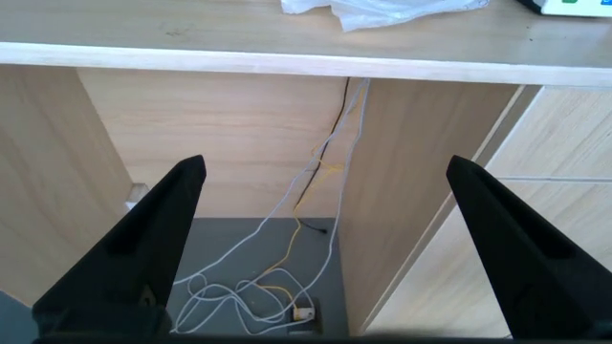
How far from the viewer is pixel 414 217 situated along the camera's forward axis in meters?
0.560

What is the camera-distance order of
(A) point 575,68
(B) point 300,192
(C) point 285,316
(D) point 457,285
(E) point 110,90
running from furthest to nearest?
(B) point 300,192 > (C) point 285,316 > (E) point 110,90 > (D) point 457,285 > (A) point 575,68

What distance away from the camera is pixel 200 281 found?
1.103 metres

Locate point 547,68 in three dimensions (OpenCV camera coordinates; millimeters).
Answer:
(222, -105, 290)

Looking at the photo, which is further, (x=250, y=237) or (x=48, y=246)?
(x=250, y=237)

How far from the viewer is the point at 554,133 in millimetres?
362

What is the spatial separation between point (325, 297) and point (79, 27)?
1.008 m

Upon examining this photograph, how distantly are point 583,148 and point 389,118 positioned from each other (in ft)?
1.135

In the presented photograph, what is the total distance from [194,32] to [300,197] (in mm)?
931

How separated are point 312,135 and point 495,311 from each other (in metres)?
0.673

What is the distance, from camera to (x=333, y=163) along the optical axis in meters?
1.054

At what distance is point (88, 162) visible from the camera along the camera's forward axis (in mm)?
860

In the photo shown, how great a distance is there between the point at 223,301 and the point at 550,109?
102.8cm

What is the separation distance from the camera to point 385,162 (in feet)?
2.321

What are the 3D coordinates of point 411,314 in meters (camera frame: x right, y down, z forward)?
(0.257, 0.322, 0.769)

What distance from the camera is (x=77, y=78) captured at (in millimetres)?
806

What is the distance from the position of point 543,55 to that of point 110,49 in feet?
1.284

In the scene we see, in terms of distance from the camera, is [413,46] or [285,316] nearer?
[413,46]

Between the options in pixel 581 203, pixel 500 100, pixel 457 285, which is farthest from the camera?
pixel 457 285

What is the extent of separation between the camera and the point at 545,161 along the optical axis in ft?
1.326

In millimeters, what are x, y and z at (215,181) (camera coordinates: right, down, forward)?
(-316, -1, 1116)

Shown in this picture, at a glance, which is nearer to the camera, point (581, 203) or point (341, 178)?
point (581, 203)

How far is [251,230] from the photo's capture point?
1224 millimetres
